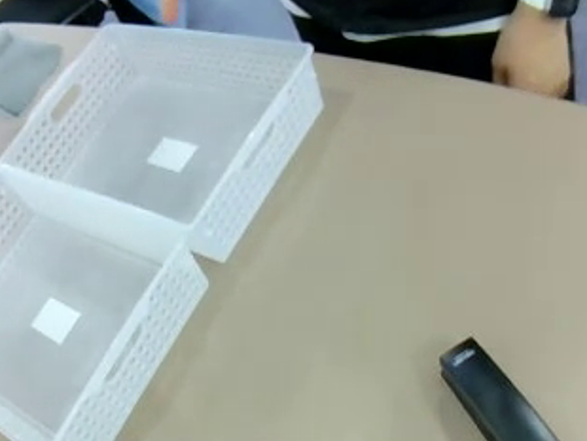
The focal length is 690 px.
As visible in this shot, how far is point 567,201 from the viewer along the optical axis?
20.81 inches

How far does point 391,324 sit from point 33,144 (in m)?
0.440

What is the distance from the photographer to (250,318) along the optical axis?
56.5 cm

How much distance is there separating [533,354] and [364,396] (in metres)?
0.128

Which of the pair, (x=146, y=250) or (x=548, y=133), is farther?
(x=146, y=250)

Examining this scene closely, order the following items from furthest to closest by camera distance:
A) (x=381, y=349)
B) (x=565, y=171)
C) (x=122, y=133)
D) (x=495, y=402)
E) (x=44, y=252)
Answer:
(x=122, y=133), (x=44, y=252), (x=565, y=171), (x=381, y=349), (x=495, y=402)

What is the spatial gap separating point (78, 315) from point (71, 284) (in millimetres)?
40

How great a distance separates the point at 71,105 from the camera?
0.746 m

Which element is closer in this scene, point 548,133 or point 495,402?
point 495,402

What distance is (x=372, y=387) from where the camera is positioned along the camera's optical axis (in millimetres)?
497

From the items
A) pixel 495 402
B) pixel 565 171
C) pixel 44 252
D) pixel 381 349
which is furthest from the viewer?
pixel 44 252

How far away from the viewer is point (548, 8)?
0.652m

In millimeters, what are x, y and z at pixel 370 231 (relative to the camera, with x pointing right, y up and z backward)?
(64, -9, -575)

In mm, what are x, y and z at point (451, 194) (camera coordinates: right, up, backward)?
(132, 24, -569)

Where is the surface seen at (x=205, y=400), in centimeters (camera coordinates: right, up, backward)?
(-7.0, -14.4, -53.6)

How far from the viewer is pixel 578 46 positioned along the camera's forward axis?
5.984ft

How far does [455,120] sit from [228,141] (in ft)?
0.740

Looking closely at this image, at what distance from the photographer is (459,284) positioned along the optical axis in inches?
20.49

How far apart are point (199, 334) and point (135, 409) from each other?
8.5cm

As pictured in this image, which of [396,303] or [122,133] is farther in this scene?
[122,133]

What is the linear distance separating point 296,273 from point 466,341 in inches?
6.78

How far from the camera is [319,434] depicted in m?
0.488

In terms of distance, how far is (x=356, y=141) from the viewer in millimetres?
637
